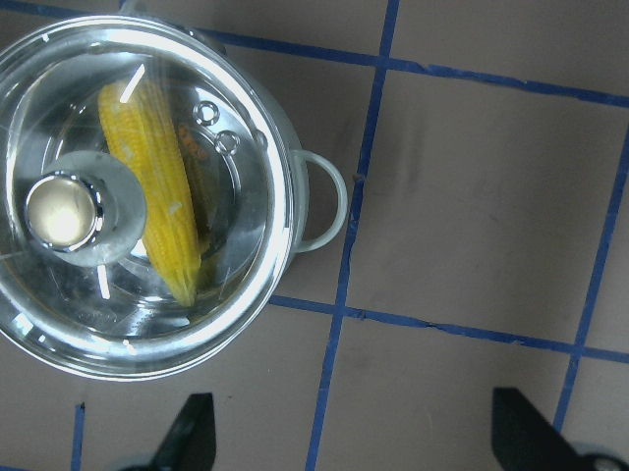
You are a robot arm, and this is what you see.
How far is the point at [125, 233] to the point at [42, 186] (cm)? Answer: 4.9
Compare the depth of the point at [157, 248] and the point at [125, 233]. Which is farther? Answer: point at [157, 248]
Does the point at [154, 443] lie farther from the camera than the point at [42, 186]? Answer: yes
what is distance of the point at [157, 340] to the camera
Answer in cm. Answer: 33.2
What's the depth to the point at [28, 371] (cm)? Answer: 47.4
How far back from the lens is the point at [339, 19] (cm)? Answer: 41.2
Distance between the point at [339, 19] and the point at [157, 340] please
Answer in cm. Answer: 31.5
